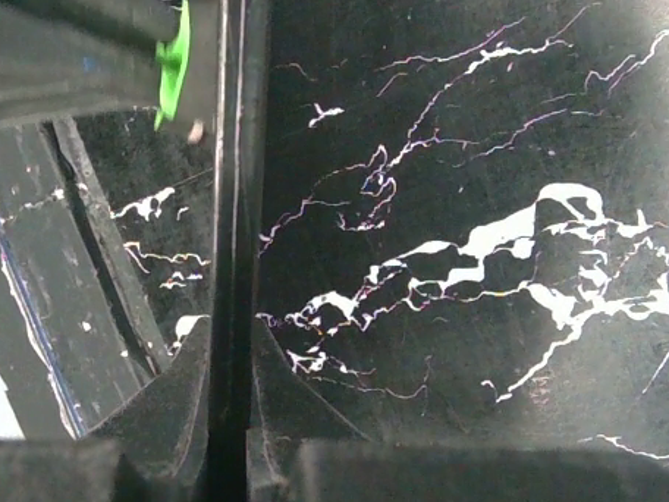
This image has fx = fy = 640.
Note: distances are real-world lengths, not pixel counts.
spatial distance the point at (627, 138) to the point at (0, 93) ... 203 millimeters
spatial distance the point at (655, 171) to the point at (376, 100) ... 98 millimeters
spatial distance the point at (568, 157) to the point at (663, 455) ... 114 millimeters
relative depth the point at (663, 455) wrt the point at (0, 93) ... 69 millimeters
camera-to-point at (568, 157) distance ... 234 millimeters
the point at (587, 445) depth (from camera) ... 259 millimeters
